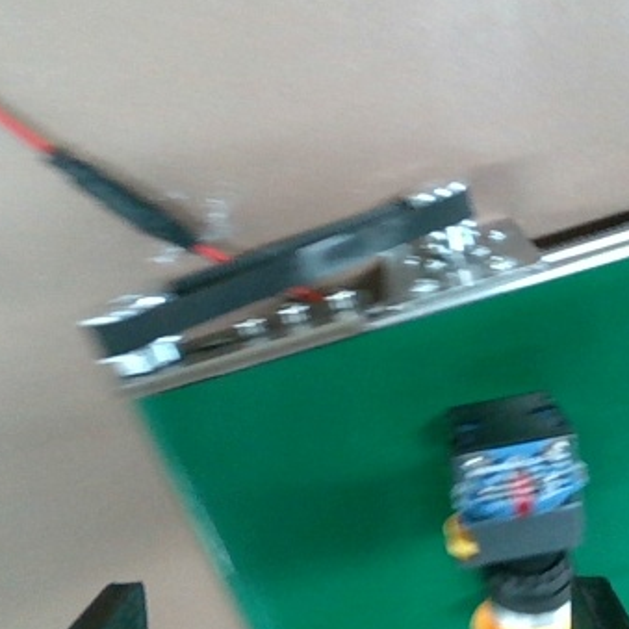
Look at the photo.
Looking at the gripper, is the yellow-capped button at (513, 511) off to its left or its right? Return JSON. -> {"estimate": "right"}
